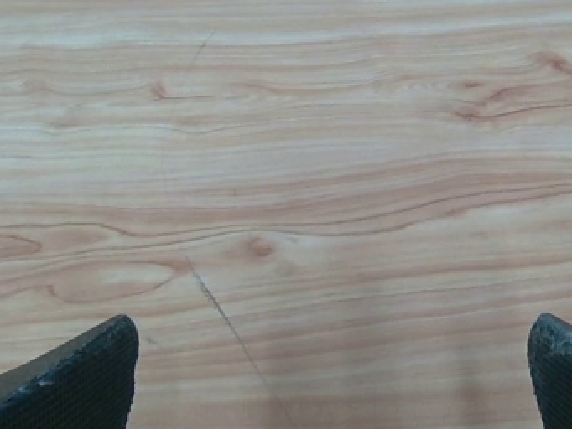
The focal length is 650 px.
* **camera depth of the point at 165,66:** 0.275 m
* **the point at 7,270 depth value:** 0.237 m
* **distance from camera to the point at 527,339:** 0.204 m
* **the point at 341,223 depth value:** 0.232 m
